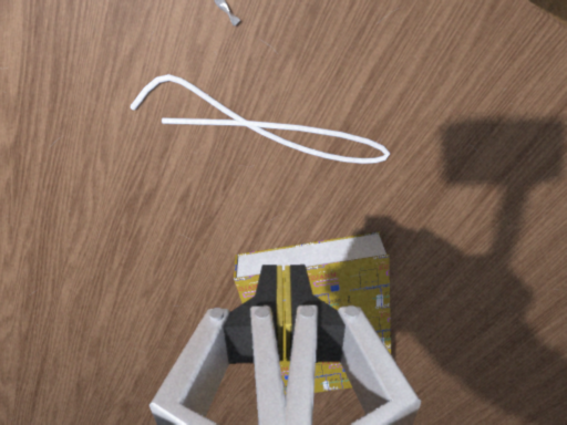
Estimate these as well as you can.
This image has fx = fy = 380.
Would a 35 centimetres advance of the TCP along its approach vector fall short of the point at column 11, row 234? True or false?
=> false
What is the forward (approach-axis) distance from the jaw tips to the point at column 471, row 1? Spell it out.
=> eighteen centimetres
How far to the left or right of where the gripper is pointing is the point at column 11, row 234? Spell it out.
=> twenty-five centimetres to the left
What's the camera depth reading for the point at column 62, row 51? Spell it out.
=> twenty-six centimetres
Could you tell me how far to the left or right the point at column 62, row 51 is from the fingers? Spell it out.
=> fifteen centimetres to the left
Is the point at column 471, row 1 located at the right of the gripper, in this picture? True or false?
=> true
